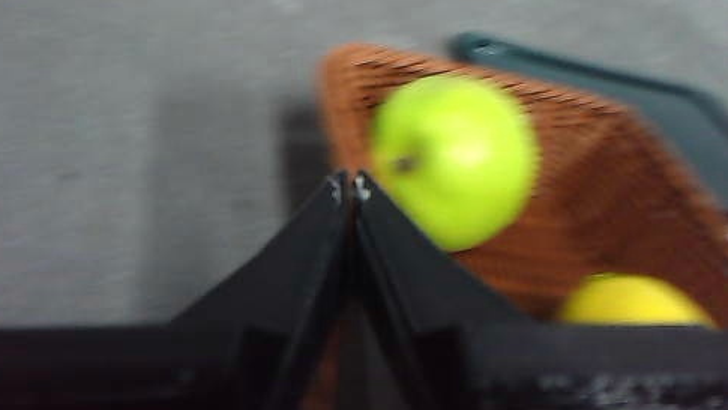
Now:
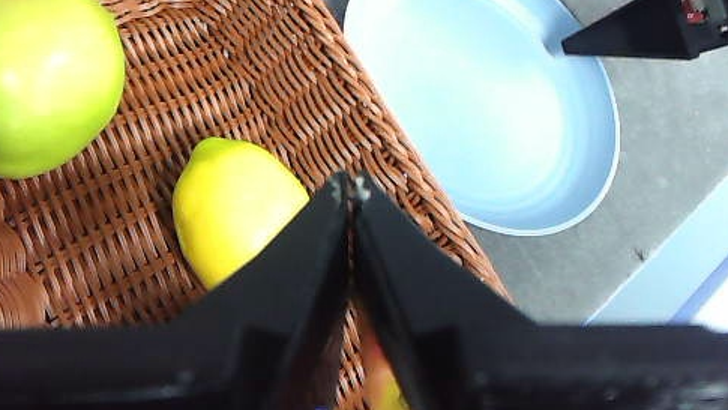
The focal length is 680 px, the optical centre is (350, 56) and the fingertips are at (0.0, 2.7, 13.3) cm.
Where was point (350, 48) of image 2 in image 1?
out of view
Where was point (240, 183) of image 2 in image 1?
[646, 306]
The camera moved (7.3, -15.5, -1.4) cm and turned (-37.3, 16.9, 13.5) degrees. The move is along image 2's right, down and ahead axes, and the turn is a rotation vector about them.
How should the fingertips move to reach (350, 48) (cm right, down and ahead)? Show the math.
In image 1: out of view, so can't triangulate
Depth ≈ 34.1 cm
Right of the camera = (x - centre x) × depth / focal length = (350 - 350) × 34.1 / 680 = 0.0 cm
Down from the camera = (y - centre y) × depth / focal length = (48 - 56) × 34.1 / 680 = -0.4 cm
Offset = (right, down, depth) - fingertips = (0.0, -0.4, 34.1) - (0.0, 2.7, 13.3) = (0.0, -3.1, 20.8) cm
Between the fingers? no
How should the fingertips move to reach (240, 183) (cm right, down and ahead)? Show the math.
In image 1: (646, 306)
Lens distortion: small
Without the rotation = (646, 306) rotated by (37.3, -16.9, -13.5) degrees = (420, -203)
Parallax in y = -203 - 183 = -386 px
Pixels from centre = -203 - 56 = -259 px
Depth = (focal length × move down - pixels from centre × move ahead) / parallax = (680 × (-15.5) - (-259) × (-1.4)) / (-386) = (-10540 - 362.6) / (-386) = -10902.6 / (-386) = 28.2 cm
Right of the camera = (x - centre x) × depth / focal length = (240 - 350) × 28.2 / 680 = -4.6 cm
Down from the camera = (y - centre y) × depth / focal length = (183 - 56) × 28.2 / 680 = 5.3 cm
Offset = (right, down, depth) - fingertips = (-4.6, 5.3, 28.2) - (0.0, 2.7, 13.3) = (-4.6, 2.6, 14.9) cm
Between the fingers? no
